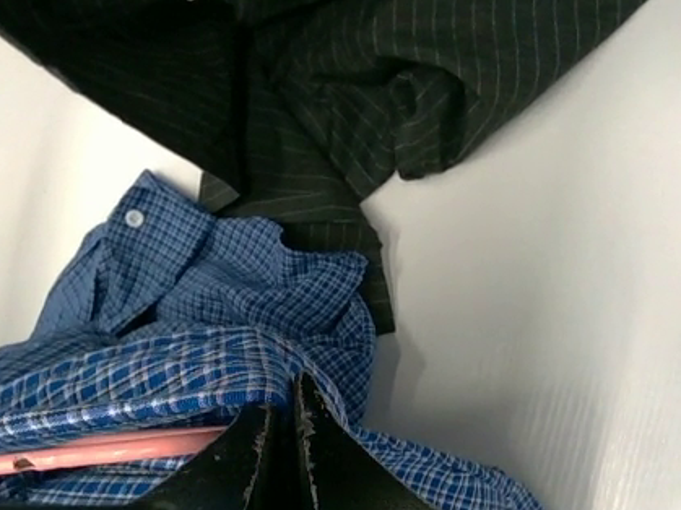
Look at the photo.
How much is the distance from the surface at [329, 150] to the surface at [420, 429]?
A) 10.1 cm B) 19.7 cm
B)
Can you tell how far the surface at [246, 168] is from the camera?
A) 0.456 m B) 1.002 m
A)
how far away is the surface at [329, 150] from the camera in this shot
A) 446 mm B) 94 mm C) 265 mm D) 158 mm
A)
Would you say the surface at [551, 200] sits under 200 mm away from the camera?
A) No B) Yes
A)
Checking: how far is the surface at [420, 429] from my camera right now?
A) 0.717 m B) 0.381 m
B)
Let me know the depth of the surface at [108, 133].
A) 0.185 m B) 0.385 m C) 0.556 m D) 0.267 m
C)
